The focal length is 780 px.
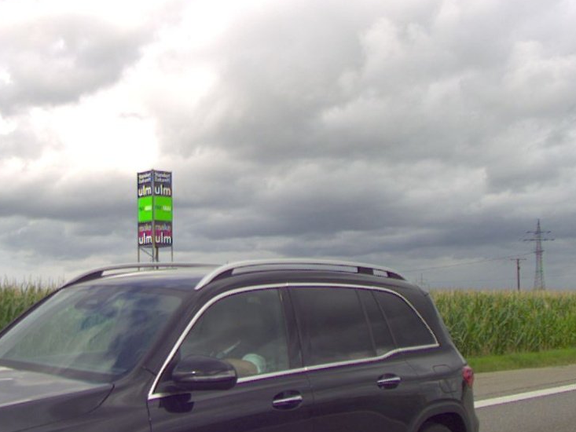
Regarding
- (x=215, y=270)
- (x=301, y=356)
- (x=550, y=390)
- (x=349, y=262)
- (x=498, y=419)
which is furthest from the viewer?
(x=550, y=390)

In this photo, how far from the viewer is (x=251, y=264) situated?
5724 mm

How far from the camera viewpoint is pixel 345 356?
4.49 m

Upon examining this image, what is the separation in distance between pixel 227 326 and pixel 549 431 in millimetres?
5021

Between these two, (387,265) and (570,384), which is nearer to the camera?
(387,265)

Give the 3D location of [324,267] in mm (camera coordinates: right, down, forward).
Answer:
(194, 297, 4690)

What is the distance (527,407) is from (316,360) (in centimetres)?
742

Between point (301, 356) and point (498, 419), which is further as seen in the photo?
point (498, 419)

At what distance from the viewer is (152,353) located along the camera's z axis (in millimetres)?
5190

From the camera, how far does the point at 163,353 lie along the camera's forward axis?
17.4 feet

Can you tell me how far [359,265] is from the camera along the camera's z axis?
5.27 meters

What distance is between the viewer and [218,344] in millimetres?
5370

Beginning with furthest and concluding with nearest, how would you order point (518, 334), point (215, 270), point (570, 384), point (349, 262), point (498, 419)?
point (518, 334) > point (570, 384) > point (498, 419) > point (215, 270) > point (349, 262)

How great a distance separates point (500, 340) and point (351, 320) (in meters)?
23.3

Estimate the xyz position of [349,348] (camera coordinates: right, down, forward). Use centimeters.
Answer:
(33, 72, 449)

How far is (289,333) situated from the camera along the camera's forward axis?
4668 millimetres

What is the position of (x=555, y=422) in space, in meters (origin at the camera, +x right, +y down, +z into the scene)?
(3.04, 2.34, 9.62)

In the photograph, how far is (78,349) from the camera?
468 cm

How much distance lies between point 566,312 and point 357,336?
100 ft

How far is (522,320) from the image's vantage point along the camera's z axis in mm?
28378

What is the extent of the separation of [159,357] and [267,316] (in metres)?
1.55

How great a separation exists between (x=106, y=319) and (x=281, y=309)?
117cm

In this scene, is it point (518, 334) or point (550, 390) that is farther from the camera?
point (518, 334)
